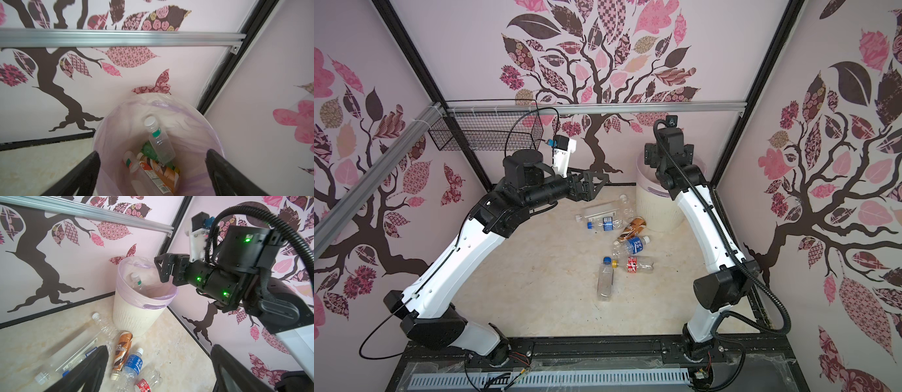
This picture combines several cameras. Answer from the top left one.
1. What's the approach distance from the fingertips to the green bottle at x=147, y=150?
20 cm.
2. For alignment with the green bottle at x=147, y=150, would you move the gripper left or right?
Left.
